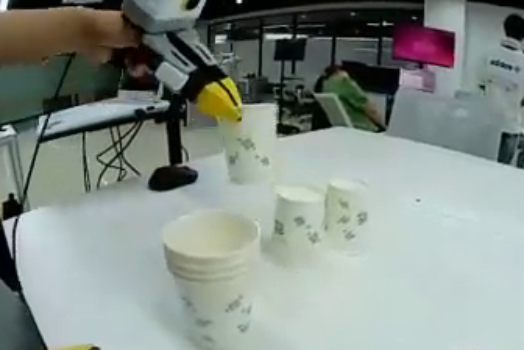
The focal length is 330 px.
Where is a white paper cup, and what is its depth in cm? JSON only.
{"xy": [298, 216], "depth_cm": 36.1}
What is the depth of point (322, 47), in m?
5.104
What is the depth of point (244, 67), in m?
5.422
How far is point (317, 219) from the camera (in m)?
0.369
